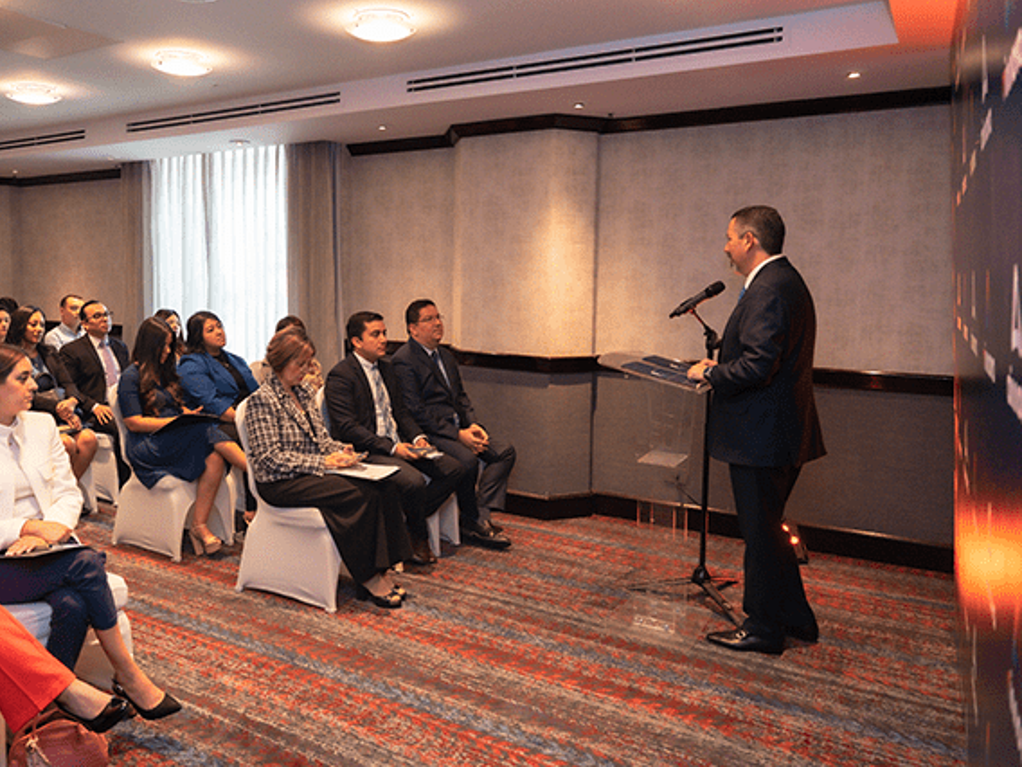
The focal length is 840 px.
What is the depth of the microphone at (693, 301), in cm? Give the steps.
Edges: (669, 317), (724, 283)
Physical span parallel to the image plane: about 28.8 cm
Span in pixels = sqrt((724 - 669)^2 + (317 - 283)^2) = 65 px
Distance from the camera = focal length * physical span / span in pixels = 840 * 28.8 / 65 = 372.2 cm
